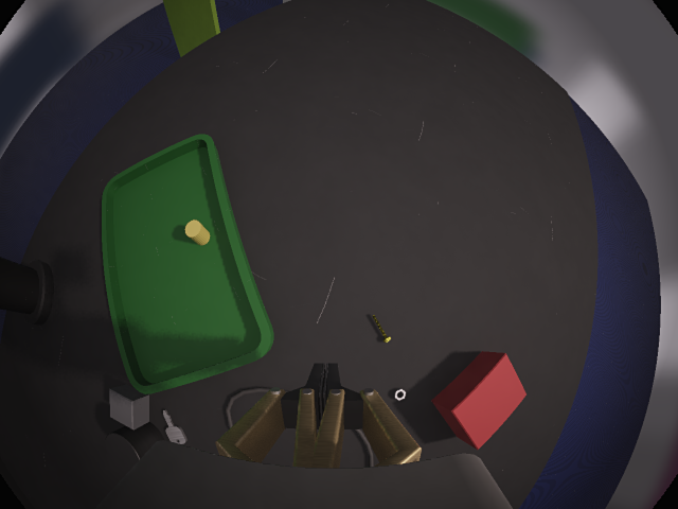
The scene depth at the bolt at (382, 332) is 214 mm.
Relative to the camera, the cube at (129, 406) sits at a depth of 138 mm.
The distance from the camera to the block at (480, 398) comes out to 171 mm.
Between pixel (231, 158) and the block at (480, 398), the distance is 346 mm.
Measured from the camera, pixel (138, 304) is 191 mm away.
